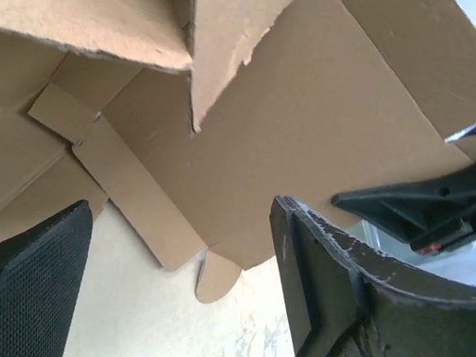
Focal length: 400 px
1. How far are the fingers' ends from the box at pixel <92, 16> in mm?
approximately 79 mm
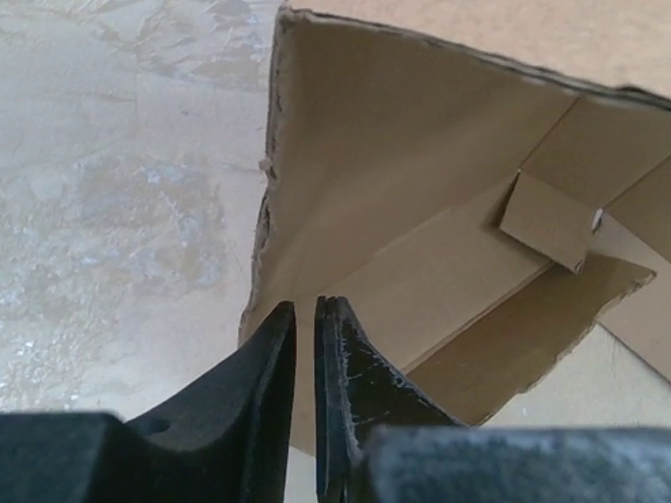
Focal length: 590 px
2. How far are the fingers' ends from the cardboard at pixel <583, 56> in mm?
approximately 102 mm
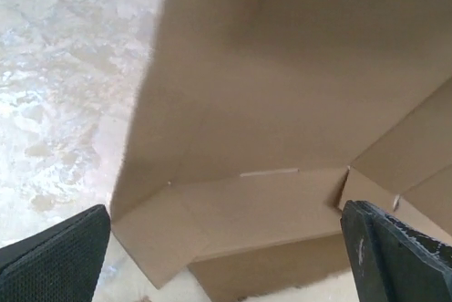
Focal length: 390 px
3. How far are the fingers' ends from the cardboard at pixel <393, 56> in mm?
approximately 148 mm
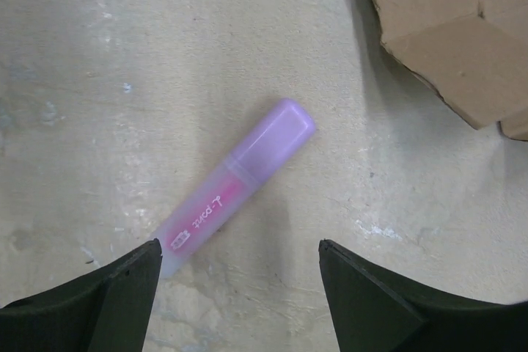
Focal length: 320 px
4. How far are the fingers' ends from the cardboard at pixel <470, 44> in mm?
approximately 138 mm
